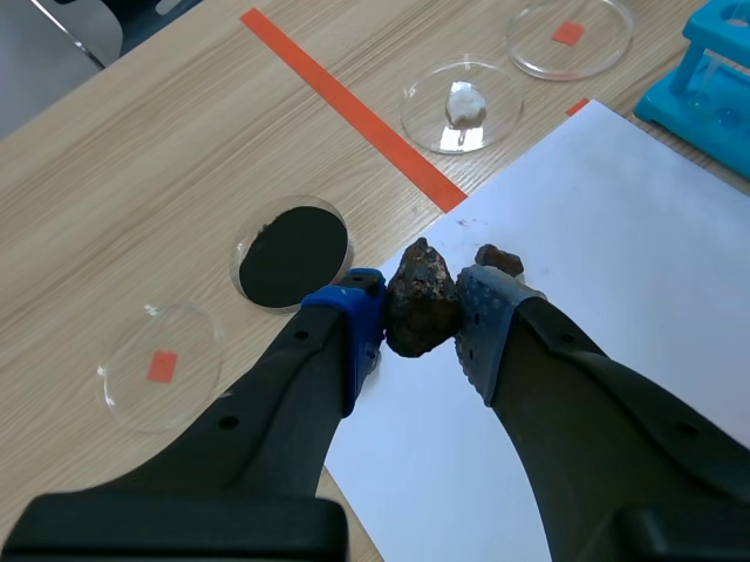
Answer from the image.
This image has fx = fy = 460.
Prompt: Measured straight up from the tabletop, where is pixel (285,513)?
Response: 219 mm

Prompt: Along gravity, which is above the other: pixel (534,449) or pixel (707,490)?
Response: Pixel (707,490)

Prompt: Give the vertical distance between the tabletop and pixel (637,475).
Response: 189 mm

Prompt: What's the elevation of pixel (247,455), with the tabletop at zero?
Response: 204 mm

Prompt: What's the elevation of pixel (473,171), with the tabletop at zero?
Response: 0 mm

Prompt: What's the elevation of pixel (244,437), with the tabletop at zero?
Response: 202 mm

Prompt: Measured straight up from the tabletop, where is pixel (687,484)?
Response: 197 mm

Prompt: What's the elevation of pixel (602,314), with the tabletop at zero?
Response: 0 mm

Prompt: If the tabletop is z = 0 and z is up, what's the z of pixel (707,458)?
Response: 195 mm

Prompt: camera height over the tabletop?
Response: 270 mm

